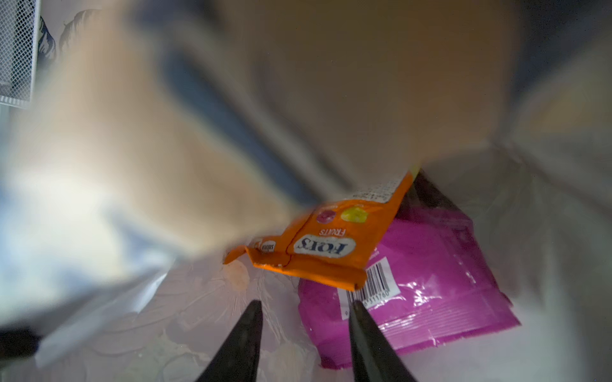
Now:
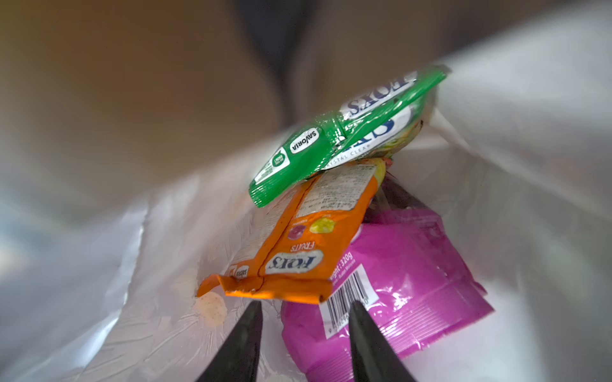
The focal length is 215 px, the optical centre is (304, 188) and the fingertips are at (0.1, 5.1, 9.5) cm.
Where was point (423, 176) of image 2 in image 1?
[456, 176]
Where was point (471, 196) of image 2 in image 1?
[509, 203]
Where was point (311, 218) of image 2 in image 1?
[342, 205]
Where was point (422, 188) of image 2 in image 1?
[452, 188]
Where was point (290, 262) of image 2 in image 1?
[320, 245]
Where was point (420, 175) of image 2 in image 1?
[454, 175]
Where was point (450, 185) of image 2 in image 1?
[485, 188]
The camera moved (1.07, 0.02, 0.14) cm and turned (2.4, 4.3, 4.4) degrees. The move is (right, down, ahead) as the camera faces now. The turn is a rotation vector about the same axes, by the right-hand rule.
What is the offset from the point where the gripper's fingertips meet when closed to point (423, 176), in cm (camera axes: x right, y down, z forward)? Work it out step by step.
In image 1: (456, 176)
Lens distortion: small
Corrected for the turn = (456, 176) rotated by (-2.4, -4.3, -4.4) degrees = (432, 175)
Parallax in x = 432 - 423 = 9 px, too small to triangulate
Depth ≈ 24.0 cm
Right of the camera = (x - centre x) * depth / focal length = (423 - 304) * 24.0 / 215 = 13.3 cm
Down from the camera = (y - centre y) * depth / focal length = (176 - 188) * 24.0 / 215 = -1.3 cm
Offset = (right, down, depth) - fingertips = (13.3, -1.3, 24.0) - (0.1, 5.1, 9.5) = (13.2, -6.4, 14.5) cm
Would closing now pinch that exact spot? no
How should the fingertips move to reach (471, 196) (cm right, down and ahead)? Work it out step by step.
In image 1: (509, 203)
Lens distortion: small
Corrected for the turn = (509, 203) rotated by (-2.4, -4.3, -4.4) degrees = (481, 197)
Parallax in x = 481 - 471 = 10 px
Pixels from centre = 481 - 304 = 177 px
Depth = (focal length * move right - pixels from centre * move ahead) / parallax = (215 * 1.07 - 177 * 0.14) / 10 = (230.05 - 24.78) / 10 = 205.27 / 10 = 20.5 cm
Right of the camera = (x - centre x) * depth / focal length = (471 - 304) * 20.5 / 215 = 15.9 cm
Down from the camera = (y - centre y) * depth / focal length = (196 - 188) * 20.5 / 215 = 0.8 cm
Offset = (right, down, depth) - fingertips = (15.9, 0.8, 20.5) - (0.1, 5.1, 9.5) = (15.8, -4.3, 11.0) cm
Would closing now pinch that exact spot? no
